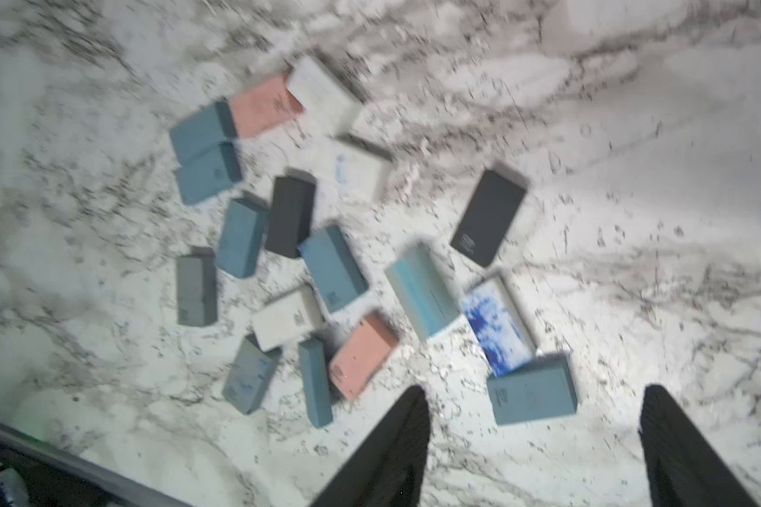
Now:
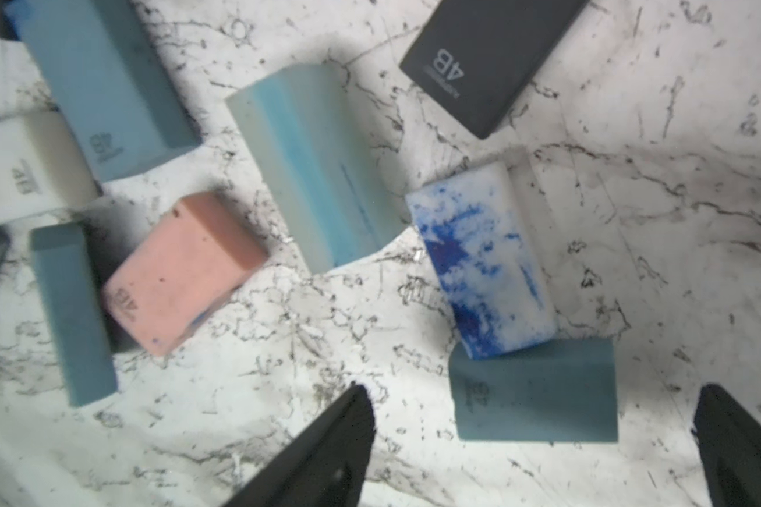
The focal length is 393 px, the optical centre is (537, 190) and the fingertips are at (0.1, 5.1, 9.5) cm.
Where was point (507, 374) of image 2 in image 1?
[514, 382]
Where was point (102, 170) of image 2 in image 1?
[328, 309]
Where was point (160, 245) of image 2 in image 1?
[354, 340]
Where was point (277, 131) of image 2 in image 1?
[403, 279]
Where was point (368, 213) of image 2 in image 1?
[443, 310]
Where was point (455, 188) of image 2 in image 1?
[477, 291]
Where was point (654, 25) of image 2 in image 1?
[550, 207]
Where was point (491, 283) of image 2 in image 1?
[499, 334]
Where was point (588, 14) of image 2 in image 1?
[523, 207]
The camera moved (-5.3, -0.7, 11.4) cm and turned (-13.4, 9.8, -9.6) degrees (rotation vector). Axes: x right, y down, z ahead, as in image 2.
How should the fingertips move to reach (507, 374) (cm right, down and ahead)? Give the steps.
Same point in image 1: (514, 382)
Lens distortion: small, but non-square pixels can throw off triangulation
Depth by eye ≈ 10.4 cm
Right of the camera ≈ -0.8 cm
Down from the camera ≈ 4.5 cm
From the fingertips = (right, down, depth) - fingertips = (-0.8, 4.5, 10.4) - (0.1, 5.1, 9.5) = (-0.9, -0.6, 0.9) cm
Between the fingers? maybe
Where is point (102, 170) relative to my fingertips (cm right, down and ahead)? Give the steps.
Same point in image 1: (328, 309)
Lens distortion: small
With the camera's turn undone = (328, 309) rotated by (13.4, -9.8, 9.6) degrees = (230, 177)
Parallax in x = 230 - 102 = 128 px
Pixels from centre = 230 - 537 = -307 px
Depth = (focal length * move right - pixels from centre * move ahead) / parallax = (393 * (-5.3) - (-307) * 11.4) / 128 = (-2082.9 - (-3499.8)) / 128 = 1416.9 / 128 = 11.1 cm
Right of the camera = (x - centre x) * depth / focal length = (102 - 537) * 11.1 / 393 = -12.3 cm
Down from the camera = (y - centre y) * depth / focal length = (170 - 190) * 11.1 / 393 = -0.6 cm
From the fingertips = (right, down, depth) - fingertips = (-12.3, -0.6, 11.1) - (0.1, 5.1, 9.5) = (-12.4, -5.7, 1.6) cm
Between the fingers? no
